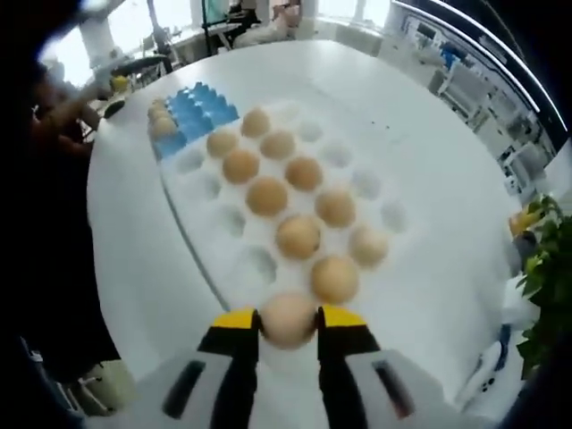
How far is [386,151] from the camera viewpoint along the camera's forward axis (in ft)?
0.916

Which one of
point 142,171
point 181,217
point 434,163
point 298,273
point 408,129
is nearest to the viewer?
point 298,273

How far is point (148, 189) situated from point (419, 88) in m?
0.924

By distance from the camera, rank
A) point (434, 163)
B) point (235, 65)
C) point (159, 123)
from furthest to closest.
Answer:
point (235, 65), point (434, 163), point (159, 123)

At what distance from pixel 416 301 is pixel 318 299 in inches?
5.25

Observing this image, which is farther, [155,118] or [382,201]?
[155,118]

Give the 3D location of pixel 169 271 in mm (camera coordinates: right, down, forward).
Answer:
(-140, 61, 182)

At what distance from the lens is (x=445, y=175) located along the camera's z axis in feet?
0.904

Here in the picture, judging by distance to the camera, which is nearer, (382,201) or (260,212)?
(260,212)

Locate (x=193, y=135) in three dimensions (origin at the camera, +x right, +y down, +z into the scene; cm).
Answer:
(-14.7, -13.0, 24.2)

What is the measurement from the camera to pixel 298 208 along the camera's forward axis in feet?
0.625

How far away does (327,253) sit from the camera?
0.566 feet

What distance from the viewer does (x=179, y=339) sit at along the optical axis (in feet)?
0.500

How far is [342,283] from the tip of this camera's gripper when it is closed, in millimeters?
39

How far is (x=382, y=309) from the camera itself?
0.563ft

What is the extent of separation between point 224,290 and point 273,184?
4.54 inches

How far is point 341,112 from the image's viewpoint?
1.040 feet

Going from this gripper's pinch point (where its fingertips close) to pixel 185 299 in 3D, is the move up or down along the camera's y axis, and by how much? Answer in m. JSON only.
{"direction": "down", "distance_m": 0.034}

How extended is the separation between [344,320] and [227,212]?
15.2cm

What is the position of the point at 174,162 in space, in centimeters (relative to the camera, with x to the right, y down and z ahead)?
(-15.5, -7.8, 21.3)

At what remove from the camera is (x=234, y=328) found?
8.0 centimetres

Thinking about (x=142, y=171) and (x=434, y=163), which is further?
(x=434, y=163)

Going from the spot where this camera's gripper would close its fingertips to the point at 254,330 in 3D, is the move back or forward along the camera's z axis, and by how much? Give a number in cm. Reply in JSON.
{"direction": "back", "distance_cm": 4.8}

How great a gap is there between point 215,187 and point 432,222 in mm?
309

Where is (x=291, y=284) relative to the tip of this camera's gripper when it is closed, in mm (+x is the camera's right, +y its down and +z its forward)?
(-8, 4, 36)

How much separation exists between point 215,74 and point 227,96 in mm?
178

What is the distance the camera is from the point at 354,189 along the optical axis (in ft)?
0.679
